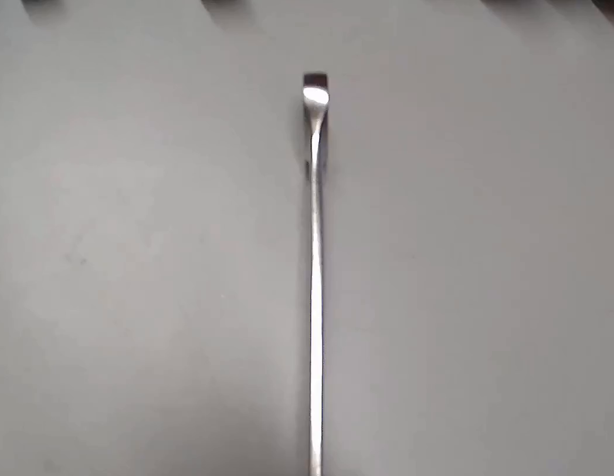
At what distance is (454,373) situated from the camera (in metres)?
0.126

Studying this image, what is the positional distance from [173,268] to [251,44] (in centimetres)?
5.9

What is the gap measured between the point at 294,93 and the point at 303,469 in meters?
0.088

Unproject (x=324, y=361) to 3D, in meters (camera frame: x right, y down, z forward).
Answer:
(0.004, 0.026, 0.123)

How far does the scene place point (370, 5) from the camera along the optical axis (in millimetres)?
155

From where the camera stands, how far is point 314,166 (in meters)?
0.134

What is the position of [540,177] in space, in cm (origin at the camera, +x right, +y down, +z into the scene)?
(6.0, -1.7, 14.6)

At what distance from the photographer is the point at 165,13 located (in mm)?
145

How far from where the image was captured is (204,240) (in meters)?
0.128

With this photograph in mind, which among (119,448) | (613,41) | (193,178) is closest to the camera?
(119,448)

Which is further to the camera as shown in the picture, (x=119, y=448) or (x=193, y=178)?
(x=193, y=178)

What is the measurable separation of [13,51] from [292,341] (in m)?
0.095

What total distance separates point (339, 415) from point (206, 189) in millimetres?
59

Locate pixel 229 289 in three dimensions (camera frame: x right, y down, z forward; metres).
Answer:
(-0.017, 0.010, 0.125)

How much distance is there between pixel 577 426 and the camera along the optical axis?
0.416ft

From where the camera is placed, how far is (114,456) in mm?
110

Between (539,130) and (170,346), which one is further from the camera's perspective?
(539,130)

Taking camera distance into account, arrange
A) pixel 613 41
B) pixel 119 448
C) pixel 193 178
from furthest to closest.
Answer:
pixel 613 41, pixel 193 178, pixel 119 448

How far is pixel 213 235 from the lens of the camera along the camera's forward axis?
128 millimetres

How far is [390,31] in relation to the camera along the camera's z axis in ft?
0.502

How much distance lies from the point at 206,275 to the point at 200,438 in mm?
35

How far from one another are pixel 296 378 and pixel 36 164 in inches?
2.94
